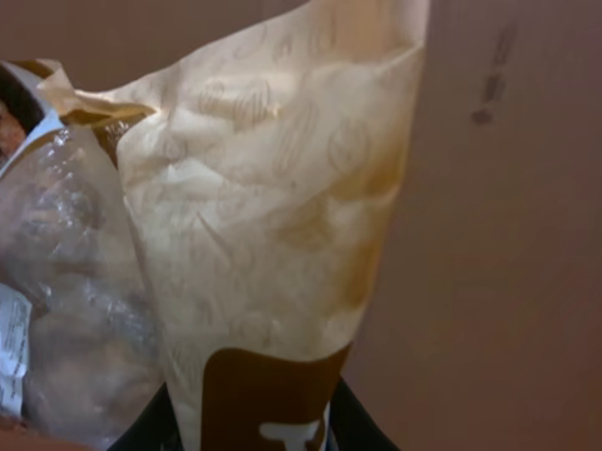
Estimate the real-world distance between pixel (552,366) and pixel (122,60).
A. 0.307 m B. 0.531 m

B

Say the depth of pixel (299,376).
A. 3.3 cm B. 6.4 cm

B

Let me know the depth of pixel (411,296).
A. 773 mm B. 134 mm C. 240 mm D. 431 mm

D

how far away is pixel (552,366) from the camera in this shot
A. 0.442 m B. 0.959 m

A

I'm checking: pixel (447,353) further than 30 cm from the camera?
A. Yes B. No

A

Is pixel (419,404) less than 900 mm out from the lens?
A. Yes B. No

A

